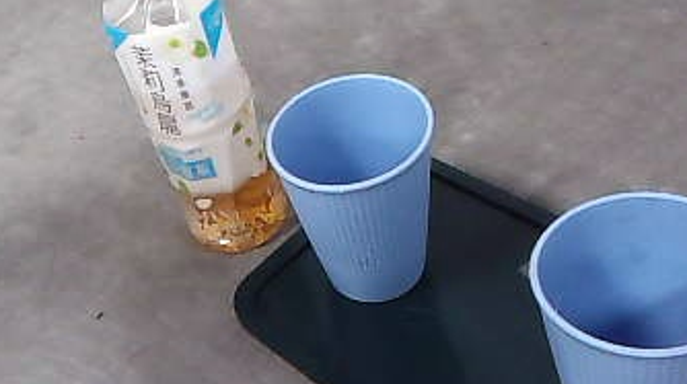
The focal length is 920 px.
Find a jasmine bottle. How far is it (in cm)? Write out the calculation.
Location: (188, 97)
Edges: (136, 98), (241, 63)
Size in the image = sqrt((241 - 136)^2 + (98 - 63)^2) = 111 px
Real size: about 5.9 cm
Depth = focal length * real size / size in the image = 920 * 5.9 / 111 = 48.9 cm
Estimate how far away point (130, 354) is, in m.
0.54
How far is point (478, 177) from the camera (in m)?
0.56
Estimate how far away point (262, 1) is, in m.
0.74
